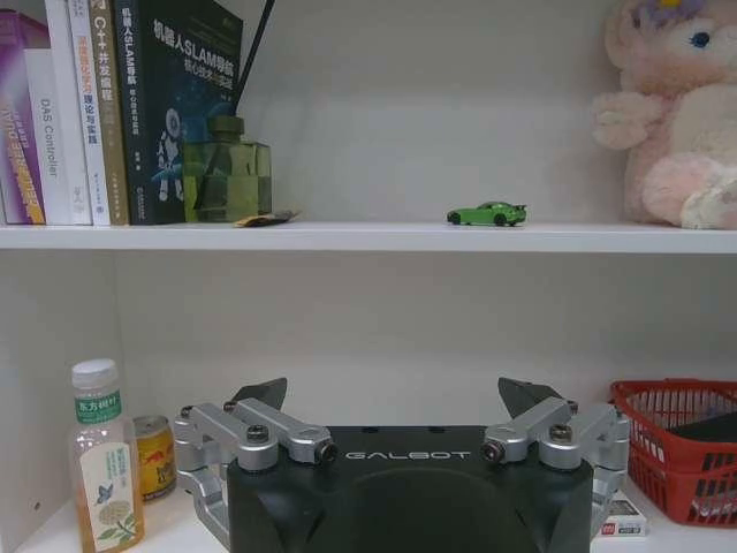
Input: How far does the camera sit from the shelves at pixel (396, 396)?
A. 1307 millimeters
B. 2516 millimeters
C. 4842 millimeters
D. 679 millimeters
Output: D
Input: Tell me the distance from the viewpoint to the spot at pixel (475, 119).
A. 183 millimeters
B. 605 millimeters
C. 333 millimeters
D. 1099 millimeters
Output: B
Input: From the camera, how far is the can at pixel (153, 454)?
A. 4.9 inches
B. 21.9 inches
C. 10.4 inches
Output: B
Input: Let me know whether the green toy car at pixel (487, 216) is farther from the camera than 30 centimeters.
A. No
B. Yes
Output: B
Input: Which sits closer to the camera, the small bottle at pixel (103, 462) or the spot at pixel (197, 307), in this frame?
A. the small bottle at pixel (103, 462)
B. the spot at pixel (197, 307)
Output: A
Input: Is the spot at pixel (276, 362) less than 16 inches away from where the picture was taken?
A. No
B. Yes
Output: A
